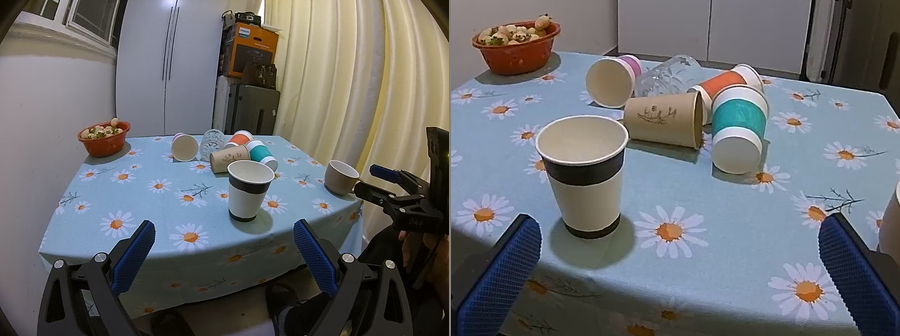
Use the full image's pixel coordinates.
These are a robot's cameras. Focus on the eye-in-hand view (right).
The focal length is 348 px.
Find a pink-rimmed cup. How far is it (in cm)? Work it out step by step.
Position in the image: (613, 81)
Edge pixels: (601, 106), (621, 55)
Apparent size = sqrt((621 - 601)^2 + (106 - 55)^2) = 55 px
Physical size ≈ 8.3 cm
Distance = focal length * physical size / apparent size = 348 * 8.3 / 55 = 52.5 cm
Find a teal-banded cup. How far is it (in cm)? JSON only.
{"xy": [738, 129], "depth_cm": 36.4}
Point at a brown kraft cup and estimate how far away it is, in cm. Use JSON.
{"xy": [664, 118], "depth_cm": 39.9}
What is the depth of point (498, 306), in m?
0.075
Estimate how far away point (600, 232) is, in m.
0.291
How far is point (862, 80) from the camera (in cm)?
118.3
